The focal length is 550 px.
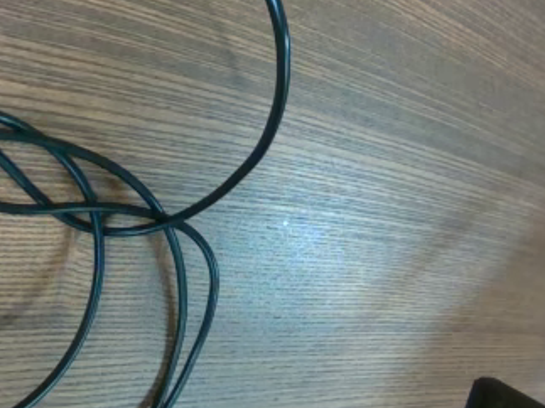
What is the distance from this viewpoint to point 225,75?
21.1cm

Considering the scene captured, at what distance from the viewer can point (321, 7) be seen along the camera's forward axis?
0.234m

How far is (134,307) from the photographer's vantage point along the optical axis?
0.204 metres

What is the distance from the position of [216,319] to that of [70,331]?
63mm

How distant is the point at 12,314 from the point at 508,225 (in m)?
0.297

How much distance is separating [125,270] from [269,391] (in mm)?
100

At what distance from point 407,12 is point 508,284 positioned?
0.197 metres

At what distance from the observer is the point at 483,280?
352 mm

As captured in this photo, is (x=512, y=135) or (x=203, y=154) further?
(x=512, y=135)

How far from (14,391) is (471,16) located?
0.278m

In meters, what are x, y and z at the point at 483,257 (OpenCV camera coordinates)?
(0.126, 0.032, 0.347)

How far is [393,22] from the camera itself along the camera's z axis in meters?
0.263

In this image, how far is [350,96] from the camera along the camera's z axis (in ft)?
0.833

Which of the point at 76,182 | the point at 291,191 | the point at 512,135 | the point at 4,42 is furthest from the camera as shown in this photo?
the point at 512,135

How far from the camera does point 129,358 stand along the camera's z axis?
20.6cm

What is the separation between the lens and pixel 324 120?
24.7 centimetres

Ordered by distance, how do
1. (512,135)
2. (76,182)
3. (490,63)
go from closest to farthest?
(76,182)
(490,63)
(512,135)

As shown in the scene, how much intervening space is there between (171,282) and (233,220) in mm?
36

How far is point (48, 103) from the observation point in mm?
171

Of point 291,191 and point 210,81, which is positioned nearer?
point 210,81

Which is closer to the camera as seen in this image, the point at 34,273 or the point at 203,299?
the point at 34,273

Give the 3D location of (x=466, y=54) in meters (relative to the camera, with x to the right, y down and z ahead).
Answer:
(0.101, -0.079, 0.301)

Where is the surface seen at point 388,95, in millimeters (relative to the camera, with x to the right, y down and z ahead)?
(55, -52, 270)
